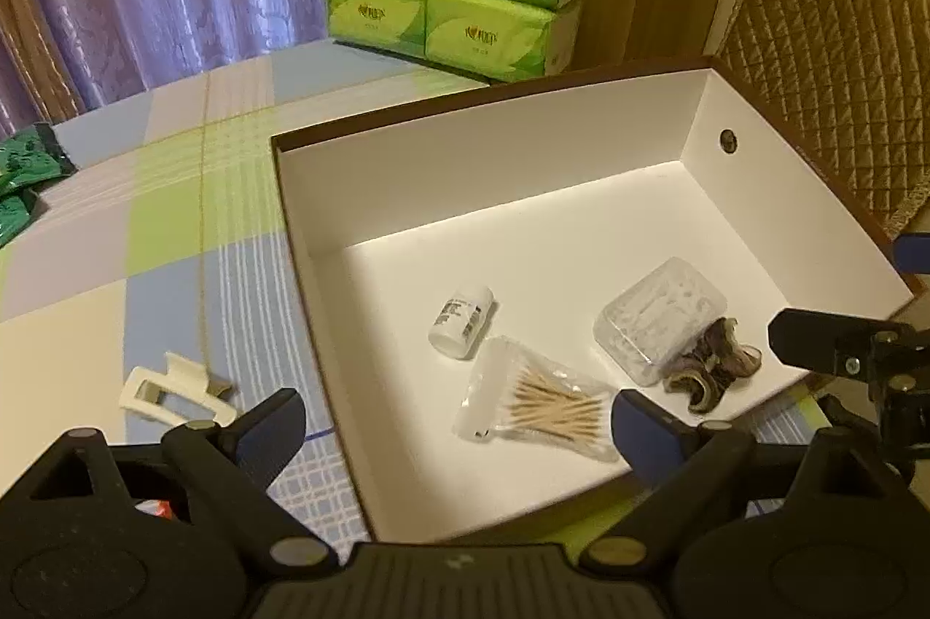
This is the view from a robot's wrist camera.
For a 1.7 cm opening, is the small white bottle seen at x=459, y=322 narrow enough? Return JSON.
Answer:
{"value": false}
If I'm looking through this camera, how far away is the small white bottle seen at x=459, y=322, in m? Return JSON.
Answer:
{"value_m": 0.336}
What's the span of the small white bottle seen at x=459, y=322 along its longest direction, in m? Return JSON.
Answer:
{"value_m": 0.049}
